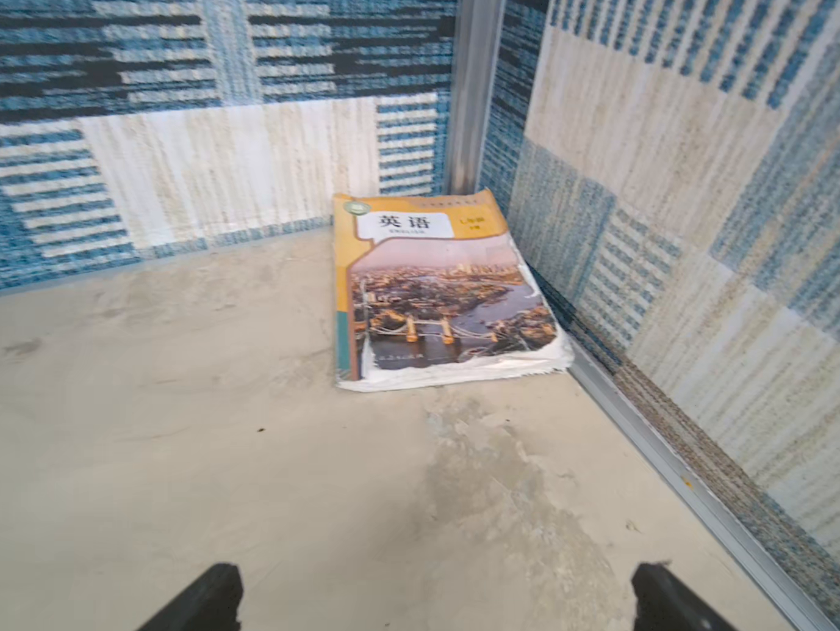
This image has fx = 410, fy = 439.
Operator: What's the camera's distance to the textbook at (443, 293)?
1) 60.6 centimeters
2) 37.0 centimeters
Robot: 2
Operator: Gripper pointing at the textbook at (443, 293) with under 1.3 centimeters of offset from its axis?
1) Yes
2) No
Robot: 2
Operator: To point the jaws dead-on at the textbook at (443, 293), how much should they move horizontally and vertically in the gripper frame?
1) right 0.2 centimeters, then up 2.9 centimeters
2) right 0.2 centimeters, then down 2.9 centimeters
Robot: 2
